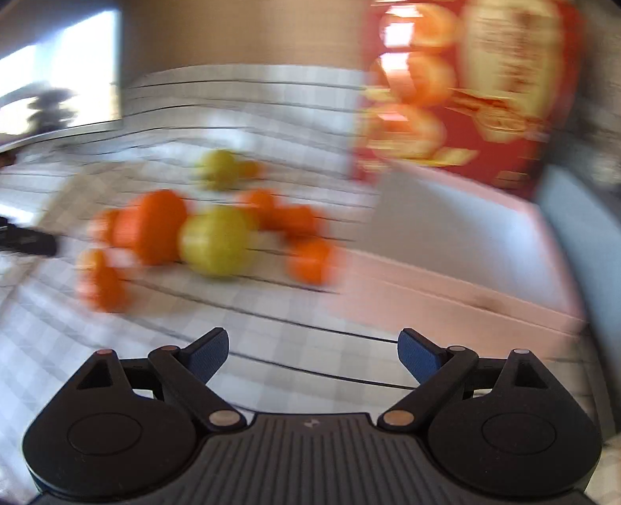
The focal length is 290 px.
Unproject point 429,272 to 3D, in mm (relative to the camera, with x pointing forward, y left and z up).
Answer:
(186, -79, -13)

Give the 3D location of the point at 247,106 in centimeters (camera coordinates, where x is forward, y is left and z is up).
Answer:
(42.2, 9.9, 23.3)

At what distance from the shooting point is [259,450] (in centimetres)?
4.3

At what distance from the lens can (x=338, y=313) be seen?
0.232 m

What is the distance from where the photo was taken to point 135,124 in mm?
444

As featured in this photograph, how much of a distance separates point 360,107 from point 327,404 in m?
0.360

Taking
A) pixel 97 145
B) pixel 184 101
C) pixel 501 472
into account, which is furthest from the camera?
pixel 97 145

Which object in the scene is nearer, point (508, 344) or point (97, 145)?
point (508, 344)

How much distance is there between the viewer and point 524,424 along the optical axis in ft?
0.142

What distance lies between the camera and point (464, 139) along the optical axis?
297mm

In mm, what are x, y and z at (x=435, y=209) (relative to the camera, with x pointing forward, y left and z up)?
(344, -157, 55)

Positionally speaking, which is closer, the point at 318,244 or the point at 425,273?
the point at 425,273

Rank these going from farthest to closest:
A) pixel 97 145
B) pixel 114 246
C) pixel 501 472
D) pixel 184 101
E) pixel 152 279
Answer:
pixel 97 145 > pixel 184 101 > pixel 114 246 > pixel 152 279 > pixel 501 472

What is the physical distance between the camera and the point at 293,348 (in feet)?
0.671

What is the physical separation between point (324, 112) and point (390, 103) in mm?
135

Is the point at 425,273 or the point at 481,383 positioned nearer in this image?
the point at 481,383

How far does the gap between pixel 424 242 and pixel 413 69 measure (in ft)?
0.681

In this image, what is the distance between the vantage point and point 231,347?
0.201m

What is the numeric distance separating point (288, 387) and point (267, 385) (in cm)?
1.4

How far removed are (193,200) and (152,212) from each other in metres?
0.136

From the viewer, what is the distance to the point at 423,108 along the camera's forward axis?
303mm

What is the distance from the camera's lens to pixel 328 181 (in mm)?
418

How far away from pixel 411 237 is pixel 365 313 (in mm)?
128
